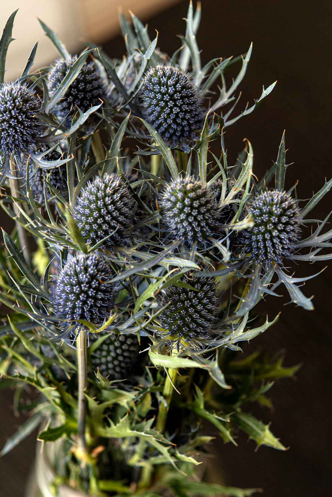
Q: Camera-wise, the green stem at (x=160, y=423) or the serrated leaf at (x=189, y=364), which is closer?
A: The serrated leaf, by the look of it.
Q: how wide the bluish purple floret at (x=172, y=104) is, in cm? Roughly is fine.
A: Looks like 2cm.
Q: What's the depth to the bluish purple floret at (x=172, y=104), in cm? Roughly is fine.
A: I'd estimate 23cm.
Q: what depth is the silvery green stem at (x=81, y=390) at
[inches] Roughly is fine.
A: The depth is 9in.
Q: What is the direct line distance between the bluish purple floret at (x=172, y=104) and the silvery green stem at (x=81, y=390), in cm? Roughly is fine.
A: About 10cm.
